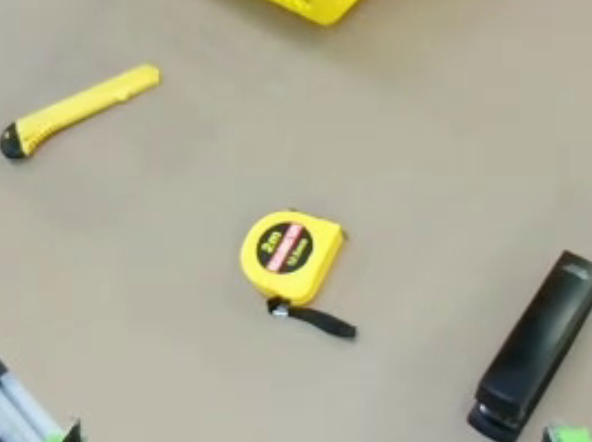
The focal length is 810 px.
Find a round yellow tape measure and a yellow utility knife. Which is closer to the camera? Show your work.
Round yellow tape measure: at (289, 248), depth: about 53.1 cm
Yellow utility knife: at (41, 126), depth: about 64.3 cm
Compare the depths: 53.1 < 64.3
Closer to the camera: round yellow tape measure
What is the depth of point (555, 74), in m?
0.584
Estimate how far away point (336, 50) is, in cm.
63.7
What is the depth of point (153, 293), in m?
0.559
